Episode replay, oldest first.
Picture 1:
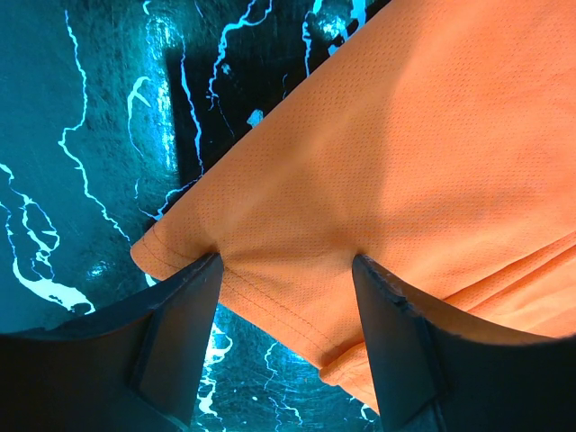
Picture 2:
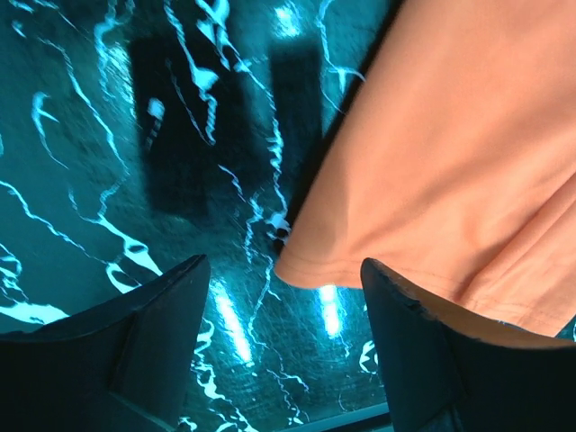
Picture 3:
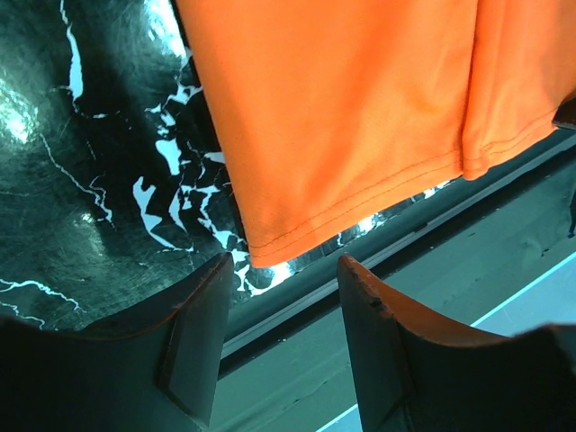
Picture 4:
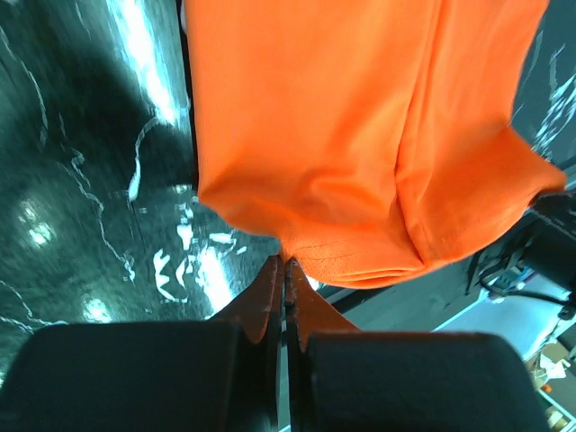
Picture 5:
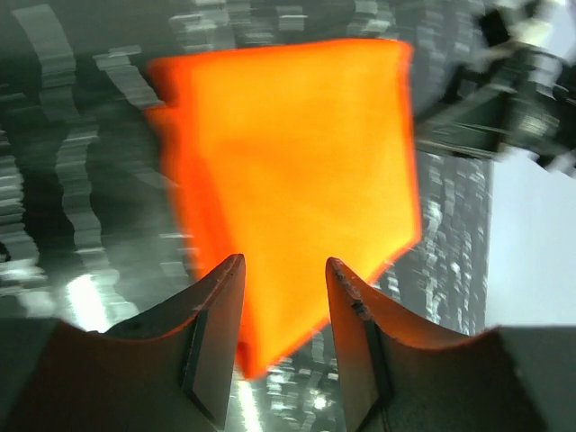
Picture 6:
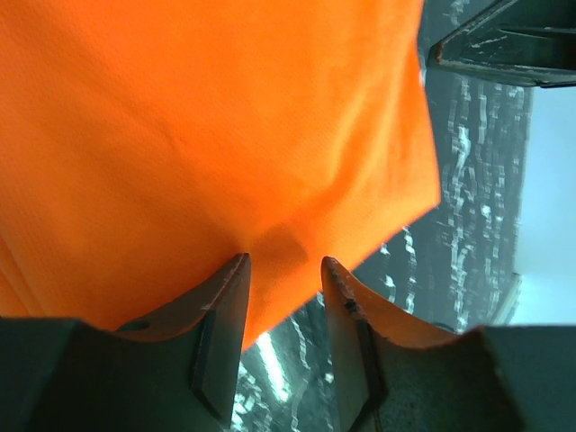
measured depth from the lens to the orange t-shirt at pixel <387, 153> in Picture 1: 12.9 cm
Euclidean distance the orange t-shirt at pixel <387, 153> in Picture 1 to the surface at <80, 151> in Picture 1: 11.0 cm
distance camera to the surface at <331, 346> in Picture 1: 18.4 cm
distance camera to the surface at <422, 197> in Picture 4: 22.6 cm
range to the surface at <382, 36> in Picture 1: 10.5 cm
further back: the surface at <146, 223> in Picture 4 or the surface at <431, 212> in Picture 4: The surface at <431, 212> in Picture 4
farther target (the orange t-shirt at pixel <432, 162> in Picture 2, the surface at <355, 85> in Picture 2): The orange t-shirt at pixel <432, 162> in Picture 2
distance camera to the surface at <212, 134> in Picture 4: 15.0 cm
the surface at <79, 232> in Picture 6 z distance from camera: 11.3 cm
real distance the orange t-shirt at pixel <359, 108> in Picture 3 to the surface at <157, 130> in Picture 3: 8.1 cm
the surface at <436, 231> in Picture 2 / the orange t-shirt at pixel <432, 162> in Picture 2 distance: 4.2 cm
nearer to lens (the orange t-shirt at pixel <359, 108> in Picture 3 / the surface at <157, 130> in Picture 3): The surface at <157, 130> in Picture 3
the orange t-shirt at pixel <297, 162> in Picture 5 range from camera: 22.4 cm
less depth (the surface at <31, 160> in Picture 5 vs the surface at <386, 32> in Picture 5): The surface at <31, 160> in Picture 5
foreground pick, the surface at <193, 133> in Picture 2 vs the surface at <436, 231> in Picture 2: The surface at <193, 133> in Picture 2
